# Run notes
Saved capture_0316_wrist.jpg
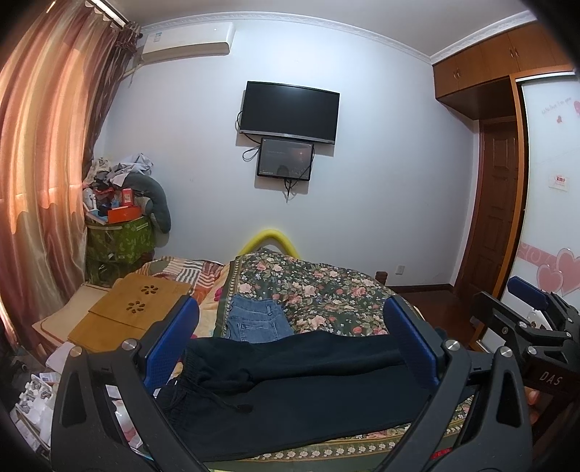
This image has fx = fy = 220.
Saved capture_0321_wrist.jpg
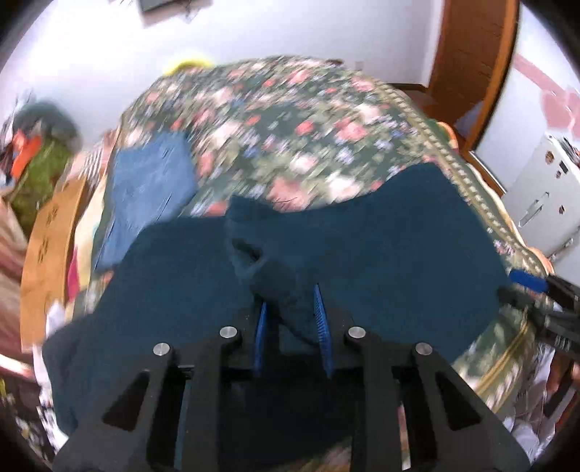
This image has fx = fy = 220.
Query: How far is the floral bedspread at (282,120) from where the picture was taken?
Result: 1.1 ft
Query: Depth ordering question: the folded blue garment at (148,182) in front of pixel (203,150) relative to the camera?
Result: Nope
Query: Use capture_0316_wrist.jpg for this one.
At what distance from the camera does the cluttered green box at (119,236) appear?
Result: 3.9 ft
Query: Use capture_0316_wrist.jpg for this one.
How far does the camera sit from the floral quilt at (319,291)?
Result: 2.9 ft
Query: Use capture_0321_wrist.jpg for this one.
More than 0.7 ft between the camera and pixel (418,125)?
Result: Yep
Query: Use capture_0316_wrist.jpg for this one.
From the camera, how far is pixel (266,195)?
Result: 5.6 ft
